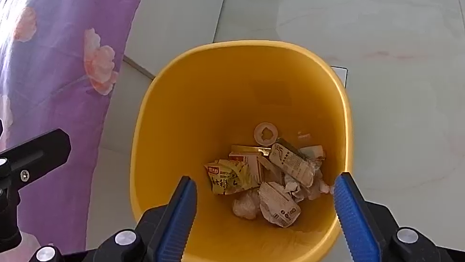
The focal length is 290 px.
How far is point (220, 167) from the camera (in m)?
0.409
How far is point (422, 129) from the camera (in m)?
0.567
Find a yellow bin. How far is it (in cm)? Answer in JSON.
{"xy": [206, 103], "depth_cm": 36.9}
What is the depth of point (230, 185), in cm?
41.5
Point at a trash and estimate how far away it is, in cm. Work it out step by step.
Pixel: (280, 210)
Edge pixels: (260, 185), (291, 224)
Apparent span = √((291 − 260)² + (224 − 185)²) = 50 px
Real span ≈ 7.3 cm
Depth = focal length × real span ÷ apparent span = 290 × 7.3 ÷ 50 = 42.3 cm
